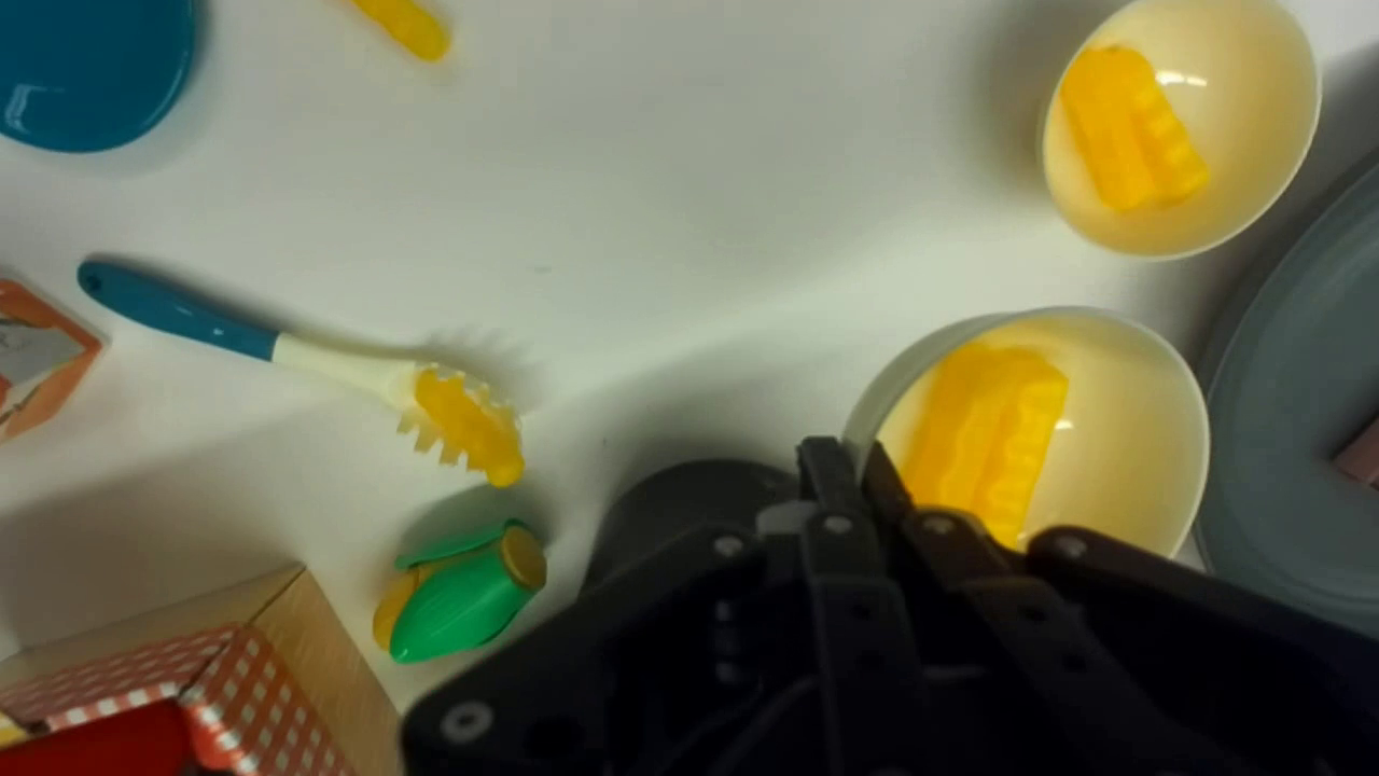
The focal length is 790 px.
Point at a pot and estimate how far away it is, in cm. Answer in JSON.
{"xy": [690, 497], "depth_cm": 28.1}
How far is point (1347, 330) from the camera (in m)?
0.298
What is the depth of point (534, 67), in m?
0.264
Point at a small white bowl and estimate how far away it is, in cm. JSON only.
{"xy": [1131, 475], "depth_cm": 18.1}
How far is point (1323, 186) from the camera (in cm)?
28.0
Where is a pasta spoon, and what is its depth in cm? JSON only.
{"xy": [178, 307], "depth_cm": 28.2}
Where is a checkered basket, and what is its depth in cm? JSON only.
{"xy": [270, 702], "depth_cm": 27.2}
